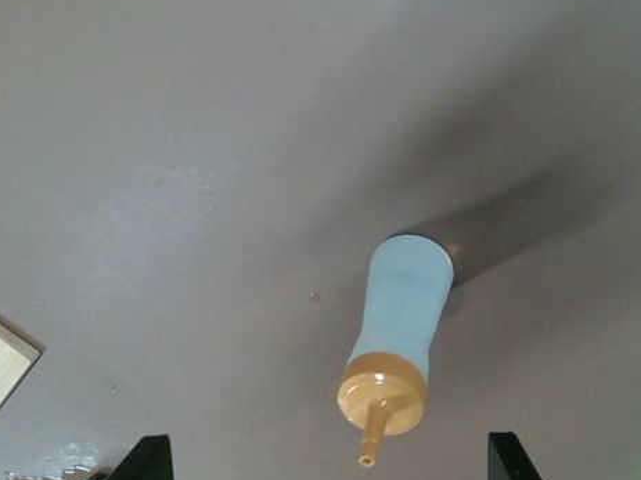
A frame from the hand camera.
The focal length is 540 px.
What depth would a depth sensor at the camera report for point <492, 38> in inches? 13.7 inches
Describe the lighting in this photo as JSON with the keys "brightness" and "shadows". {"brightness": "somewhat dim", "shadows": "the bottle casts a soft-edged shadow toward the upper right"}
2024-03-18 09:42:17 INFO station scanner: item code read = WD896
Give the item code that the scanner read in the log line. WD896
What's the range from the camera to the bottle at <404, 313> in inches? 14.4 inches
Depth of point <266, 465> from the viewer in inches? 25.5 inches
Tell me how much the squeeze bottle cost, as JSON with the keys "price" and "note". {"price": null, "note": "The photo doesn't show what the bottle cost, so I can't tell."}
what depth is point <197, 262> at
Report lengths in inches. 20.3 inches
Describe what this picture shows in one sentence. A pale blue squeeze bottle with a tan nozzle cap stands on a plain grey surface, with a piece of light wood at the left edge and two dark gripper tips at the bottom.
